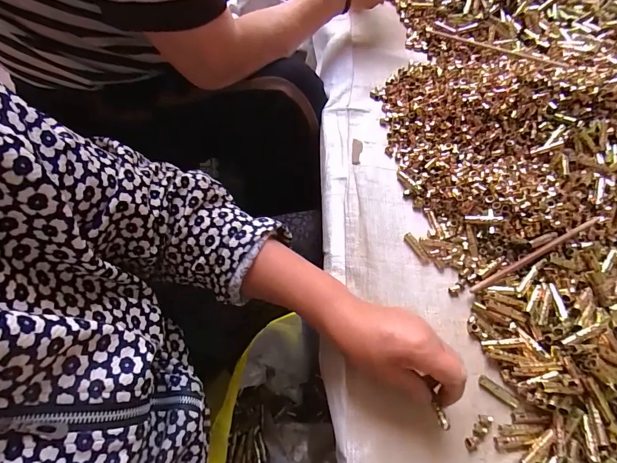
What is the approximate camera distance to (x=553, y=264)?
0.41 meters

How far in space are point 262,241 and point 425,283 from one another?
19.6 cm

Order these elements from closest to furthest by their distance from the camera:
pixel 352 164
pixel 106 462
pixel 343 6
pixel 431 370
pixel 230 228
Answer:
pixel 106 462 < pixel 431 370 < pixel 230 228 < pixel 352 164 < pixel 343 6

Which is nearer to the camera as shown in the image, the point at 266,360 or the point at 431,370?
the point at 431,370

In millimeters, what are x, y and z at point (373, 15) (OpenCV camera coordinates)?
(123, -410, 685)

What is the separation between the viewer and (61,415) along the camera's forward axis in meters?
0.22

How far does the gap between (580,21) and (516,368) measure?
2.107ft

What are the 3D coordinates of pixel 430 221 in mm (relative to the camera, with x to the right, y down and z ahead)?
(152, -12, 450)

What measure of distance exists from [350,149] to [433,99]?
15.1cm

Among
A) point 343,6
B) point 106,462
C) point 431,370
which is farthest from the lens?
point 343,6

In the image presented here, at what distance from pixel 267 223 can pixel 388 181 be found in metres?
0.20

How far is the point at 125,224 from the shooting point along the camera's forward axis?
0.994 ft

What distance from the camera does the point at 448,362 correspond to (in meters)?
0.29

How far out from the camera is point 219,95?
49.4 cm

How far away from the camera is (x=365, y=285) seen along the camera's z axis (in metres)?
0.40

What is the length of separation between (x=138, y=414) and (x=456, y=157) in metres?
0.45

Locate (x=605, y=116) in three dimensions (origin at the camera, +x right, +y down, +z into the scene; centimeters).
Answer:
(41.6, -16.2, 50.5)

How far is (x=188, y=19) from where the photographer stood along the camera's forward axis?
1.391 feet

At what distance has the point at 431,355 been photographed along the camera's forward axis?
289mm

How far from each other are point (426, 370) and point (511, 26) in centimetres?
65.3

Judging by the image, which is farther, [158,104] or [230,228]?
[158,104]

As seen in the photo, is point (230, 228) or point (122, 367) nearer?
point (122, 367)

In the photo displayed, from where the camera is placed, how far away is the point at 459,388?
29.6cm
